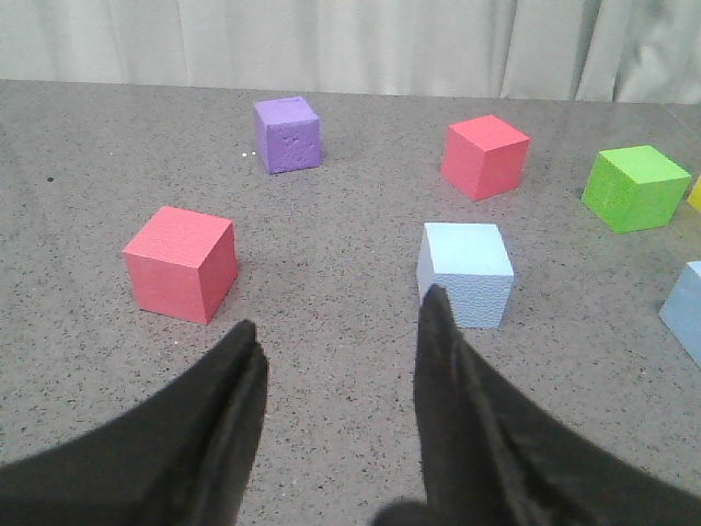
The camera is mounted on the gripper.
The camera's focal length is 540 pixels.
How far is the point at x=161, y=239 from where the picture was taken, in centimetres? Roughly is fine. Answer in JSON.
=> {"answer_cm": 41}
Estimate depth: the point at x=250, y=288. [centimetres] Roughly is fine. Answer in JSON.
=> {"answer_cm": 46}
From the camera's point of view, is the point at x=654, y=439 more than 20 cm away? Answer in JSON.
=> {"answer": true}
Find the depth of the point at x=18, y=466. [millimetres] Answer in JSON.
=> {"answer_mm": 65}
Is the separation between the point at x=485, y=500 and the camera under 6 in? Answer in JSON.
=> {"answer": true}
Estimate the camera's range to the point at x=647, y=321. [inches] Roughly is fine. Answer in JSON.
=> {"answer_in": 17}
